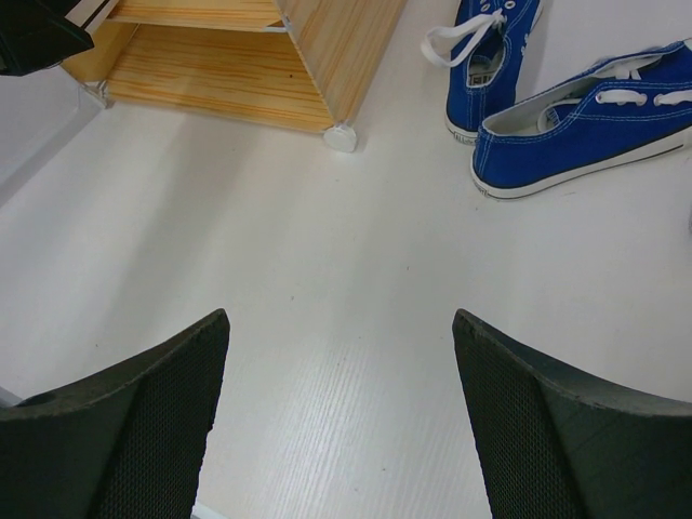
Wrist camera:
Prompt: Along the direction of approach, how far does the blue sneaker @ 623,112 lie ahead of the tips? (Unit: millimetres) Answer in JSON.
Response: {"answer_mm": 237}

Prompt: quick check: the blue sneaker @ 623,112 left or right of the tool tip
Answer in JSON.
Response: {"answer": "right"}

